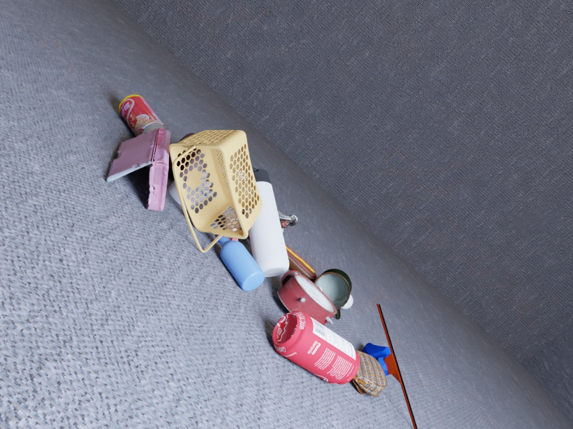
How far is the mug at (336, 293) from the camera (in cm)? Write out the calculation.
Edges: (326, 270), (348, 307)
True span ≈ 9.9 cm
Apparent span = √((348 - 326)² + (307 - 270)²) = 43 px
Focal length ≈ 550 px
Depth = focal length × true span / apparent span = 550 × 9.9 / 43 = 126.6 cm
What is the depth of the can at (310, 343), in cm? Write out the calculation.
Edges: (275, 324), (356, 372)
True span ≈ 15.1 cm
Apparent span = √((356 - 275)² + (372 - 324)²) = 94 px
Depth = focal length × true span / apparent span = 550 × 15.1 / 94 = 88.4 cm
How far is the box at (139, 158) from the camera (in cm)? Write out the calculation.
Edges: (157, 128), (157, 210)
True span ≈ 15.2 cm
Apparent span = 210 - 128 = 82 px
Depth = focal length × true span / apparent span = 550 × 15.2 / 82 = 102.0 cm
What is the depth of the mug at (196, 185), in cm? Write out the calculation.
Edges: (196, 148), (196, 213)
True span ≈ 13.2 cm
Apparent span = 213 - 148 = 65 px
Depth = focal length × true span / apparent span = 550 × 13.2 / 65 = 111.7 cm
